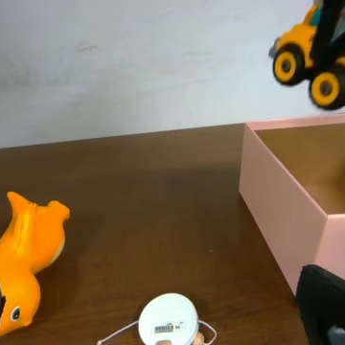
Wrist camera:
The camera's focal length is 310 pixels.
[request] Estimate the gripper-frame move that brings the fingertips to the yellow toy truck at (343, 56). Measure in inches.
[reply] right 5.2 in, up 2.0 in and forward 6.2 in
